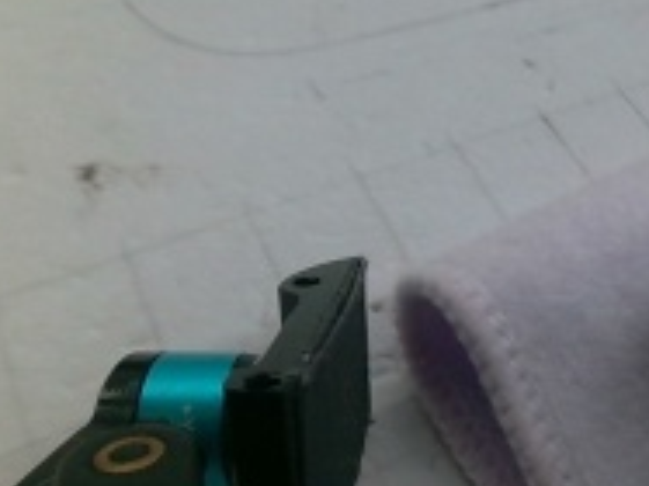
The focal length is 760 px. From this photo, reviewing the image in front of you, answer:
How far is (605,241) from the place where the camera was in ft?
0.319

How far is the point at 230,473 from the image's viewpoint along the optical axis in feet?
0.252

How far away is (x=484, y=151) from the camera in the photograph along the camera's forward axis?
0.139m

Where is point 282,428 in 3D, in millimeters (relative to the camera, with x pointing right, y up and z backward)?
(-3, -17, -68)

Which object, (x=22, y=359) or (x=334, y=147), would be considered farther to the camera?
(x=334, y=147)

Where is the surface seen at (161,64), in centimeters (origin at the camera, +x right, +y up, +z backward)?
(-2.9, 3.3, -14.9)

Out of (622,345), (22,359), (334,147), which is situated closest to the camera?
(622,345)

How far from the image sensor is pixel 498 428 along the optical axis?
0.093 metres

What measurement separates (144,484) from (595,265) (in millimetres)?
61

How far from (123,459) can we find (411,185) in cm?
7.8

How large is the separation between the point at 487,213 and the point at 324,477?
0.226ft

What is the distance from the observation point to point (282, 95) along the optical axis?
146 mm

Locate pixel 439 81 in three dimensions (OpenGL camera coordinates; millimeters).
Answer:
(23, 32, -149)

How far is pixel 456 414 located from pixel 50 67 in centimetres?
9.8

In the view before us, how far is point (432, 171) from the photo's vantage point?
13.5cm

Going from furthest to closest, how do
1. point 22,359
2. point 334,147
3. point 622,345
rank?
point 334,147
point 22,359
point 622,345

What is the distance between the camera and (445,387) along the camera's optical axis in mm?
97

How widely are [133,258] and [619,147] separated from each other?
3.52 inches

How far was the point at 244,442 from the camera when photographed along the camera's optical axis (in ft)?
0.227

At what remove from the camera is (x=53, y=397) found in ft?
0.366

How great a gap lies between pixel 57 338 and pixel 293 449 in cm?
6.0

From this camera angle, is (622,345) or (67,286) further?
(67,286)

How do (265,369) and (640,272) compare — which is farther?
(640,272)
